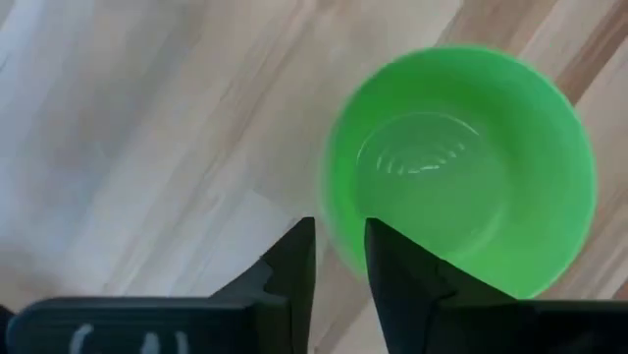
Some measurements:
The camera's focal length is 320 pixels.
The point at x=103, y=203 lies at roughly 20.5 cm from the camera.
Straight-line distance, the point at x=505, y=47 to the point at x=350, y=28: 9.5 cm.
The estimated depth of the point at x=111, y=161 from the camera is 20.3 cm.
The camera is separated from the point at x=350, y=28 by 19.3 cm.
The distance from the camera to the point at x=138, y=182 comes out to 20.3 cm.
